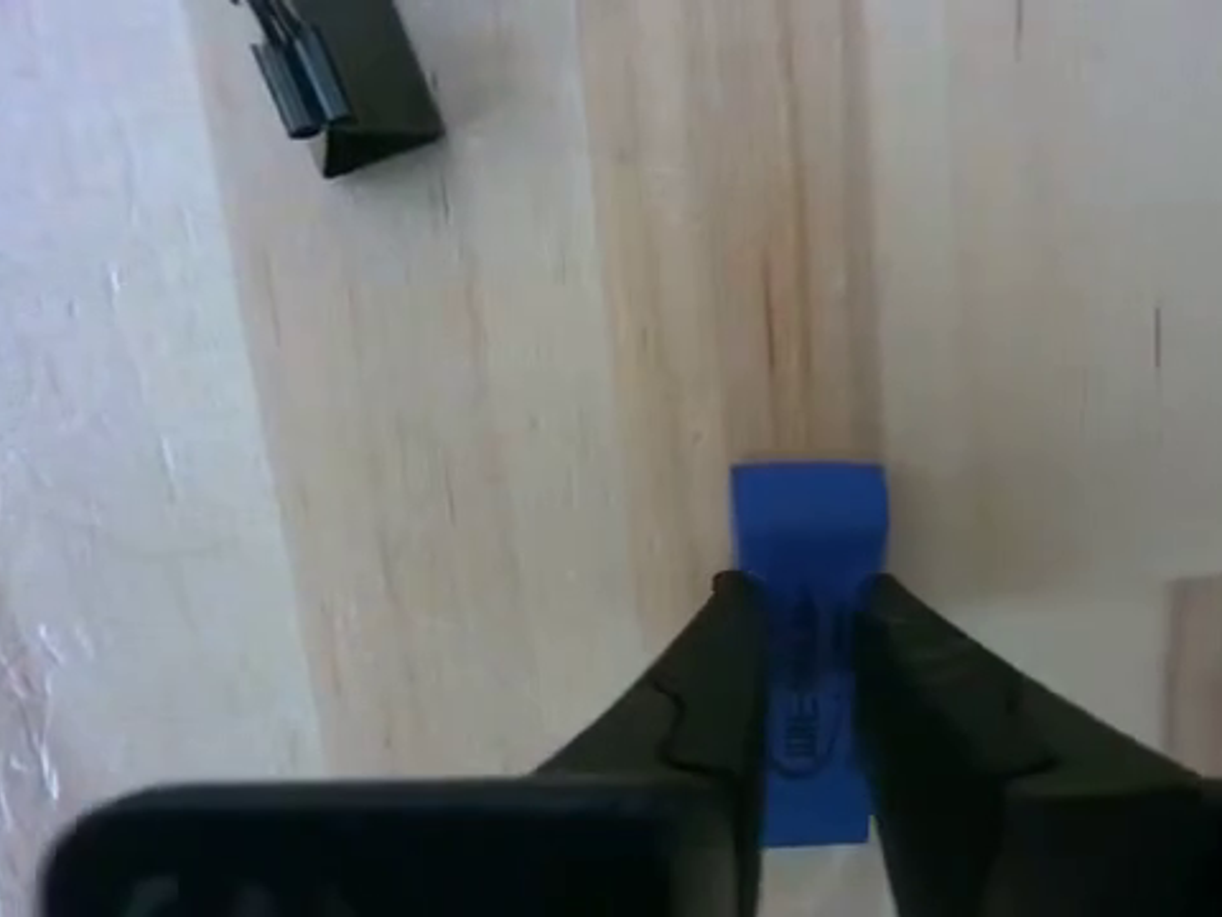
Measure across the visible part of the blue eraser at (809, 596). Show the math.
True size ~ 4.6 cm
Edge pixels: (809, 462), (809, 844)
Size in pixels = 844 - 462 = 382 px
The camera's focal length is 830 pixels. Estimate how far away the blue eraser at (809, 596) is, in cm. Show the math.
Depth = focal length * true size / size in pixels = 830 * 4.6 / 382 = 10.0 cm
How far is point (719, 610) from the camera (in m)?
0.092
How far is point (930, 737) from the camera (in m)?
0.072
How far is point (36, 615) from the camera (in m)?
0.094
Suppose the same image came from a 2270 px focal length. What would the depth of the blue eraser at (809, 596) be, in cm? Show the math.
Depth = focal length * true size / size in pixels = 2270 * 4.6 / 382 = 27.3 cm
